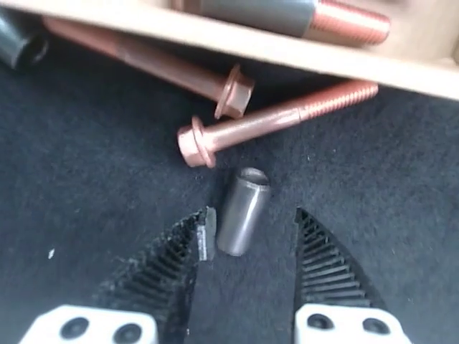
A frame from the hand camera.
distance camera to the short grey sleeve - 14.4 cm.
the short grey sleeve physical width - 1.8 cm.
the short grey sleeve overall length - 4.3 cm.
